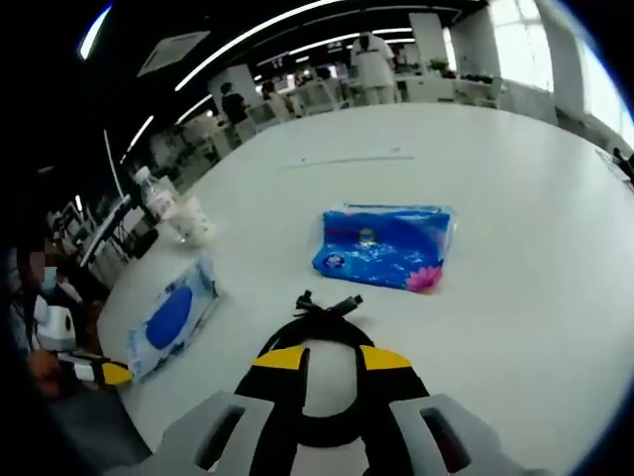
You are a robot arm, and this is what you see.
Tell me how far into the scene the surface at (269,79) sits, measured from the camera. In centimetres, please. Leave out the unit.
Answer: 248
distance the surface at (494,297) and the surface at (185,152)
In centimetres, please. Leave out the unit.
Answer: 521
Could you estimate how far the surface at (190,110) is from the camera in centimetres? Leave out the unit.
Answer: 325
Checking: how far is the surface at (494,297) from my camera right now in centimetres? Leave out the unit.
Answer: 14
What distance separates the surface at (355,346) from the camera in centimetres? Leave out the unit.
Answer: 15
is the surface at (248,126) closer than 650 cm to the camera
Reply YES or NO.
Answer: YES
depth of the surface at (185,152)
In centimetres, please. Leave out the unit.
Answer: 354
